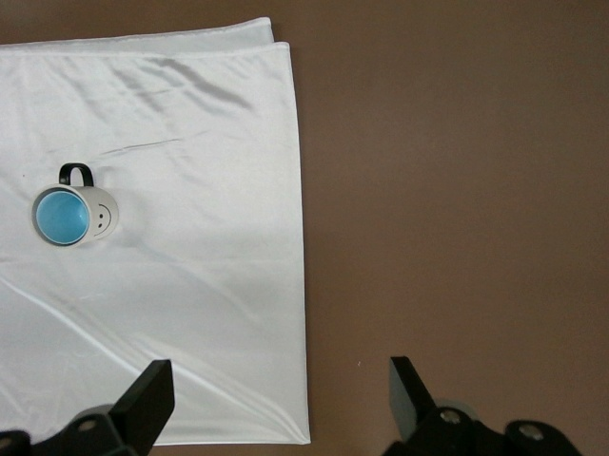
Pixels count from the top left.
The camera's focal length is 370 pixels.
Let me know whether point (547,223) is farther from the camera than 0.88 meters. Reply YES or NO. -> NO
Looking at this photo, what's the depth of point (500,280)? -> 0.608 meters
How far is it from point (154,115) over to point (547,223)? -> 0.659 meters
depth from camera for point (96,312) -> 0.633 meters
